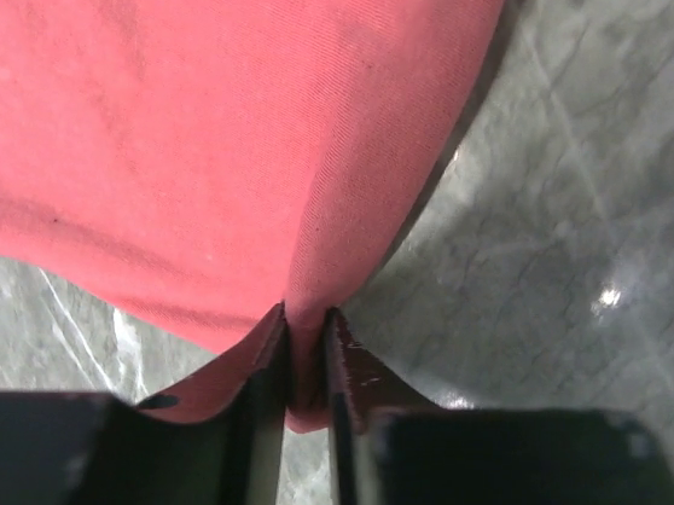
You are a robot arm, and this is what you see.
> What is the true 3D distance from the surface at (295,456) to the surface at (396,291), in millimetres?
77 millimetres
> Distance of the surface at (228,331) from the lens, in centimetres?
16.2 centimetres
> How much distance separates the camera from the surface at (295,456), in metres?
0.172 metres
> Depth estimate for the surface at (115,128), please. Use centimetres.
16.0 centimetres
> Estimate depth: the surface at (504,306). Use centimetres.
13.1 centimetres
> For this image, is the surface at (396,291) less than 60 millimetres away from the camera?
no
